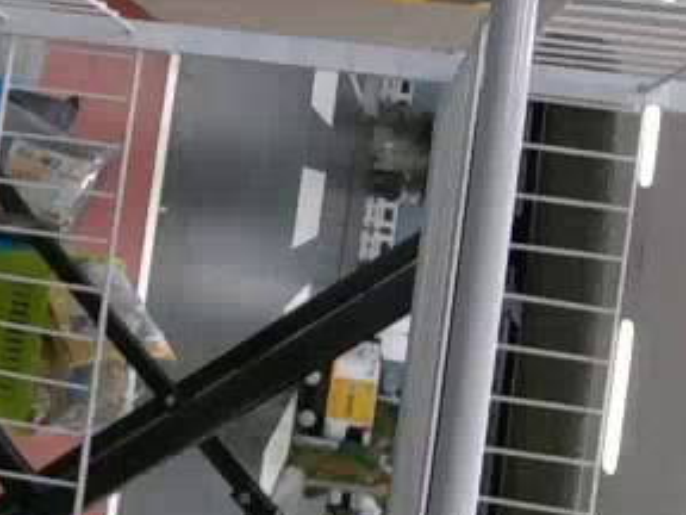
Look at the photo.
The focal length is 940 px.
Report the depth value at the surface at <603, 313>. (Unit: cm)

48.6 centimetres

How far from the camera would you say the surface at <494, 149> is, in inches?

9.5 inches

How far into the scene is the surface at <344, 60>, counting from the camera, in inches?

19.1 inches

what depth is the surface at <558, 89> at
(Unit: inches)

19.0 inches

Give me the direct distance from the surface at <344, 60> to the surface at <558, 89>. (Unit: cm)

10.9 centimetres

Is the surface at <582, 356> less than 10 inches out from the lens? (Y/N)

N

